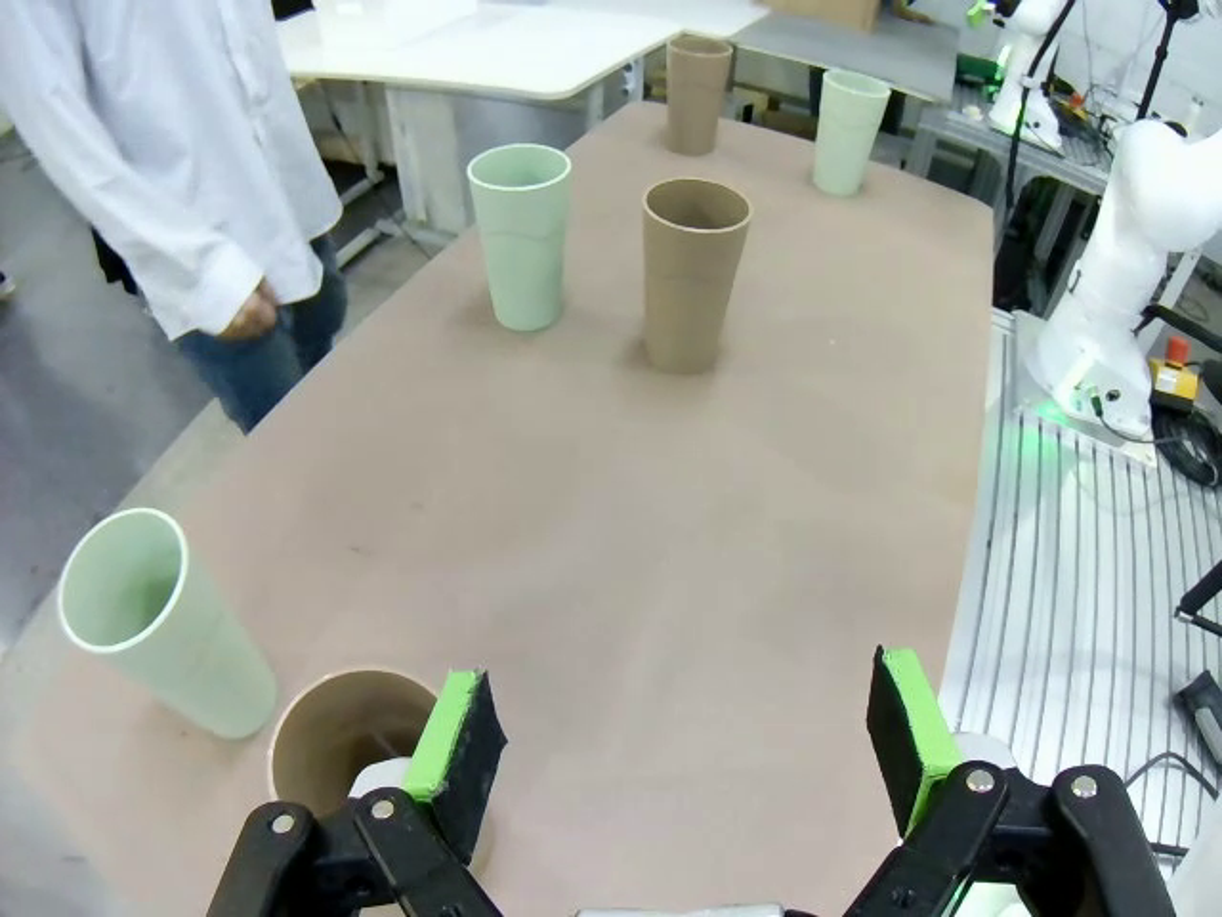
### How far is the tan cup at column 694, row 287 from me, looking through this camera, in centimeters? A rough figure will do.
Roughly 54 centimeters

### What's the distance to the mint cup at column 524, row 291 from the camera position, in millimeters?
Roughly 614 millimeters

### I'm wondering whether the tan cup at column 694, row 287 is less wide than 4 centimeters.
No

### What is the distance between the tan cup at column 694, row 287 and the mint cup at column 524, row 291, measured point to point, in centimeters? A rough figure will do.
Roughly 17 centimeters

